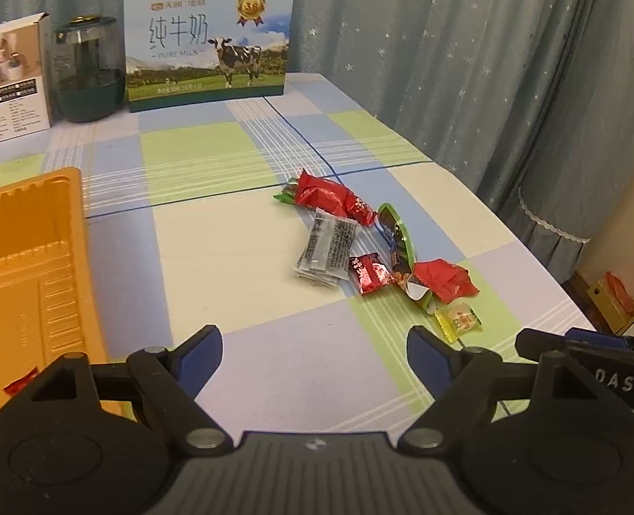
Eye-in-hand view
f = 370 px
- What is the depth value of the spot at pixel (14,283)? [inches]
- Estimated at 10.3 inches.
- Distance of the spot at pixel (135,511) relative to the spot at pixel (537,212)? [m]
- About 1.449 metres apart.
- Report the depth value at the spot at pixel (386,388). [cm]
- The depth is 26.1 centimetres.
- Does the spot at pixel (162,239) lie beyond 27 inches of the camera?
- No
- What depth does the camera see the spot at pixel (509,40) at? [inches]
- Looks like 35.4 inches.
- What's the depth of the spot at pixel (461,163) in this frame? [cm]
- Roughly 121.1 centimetres from the viewpoint.
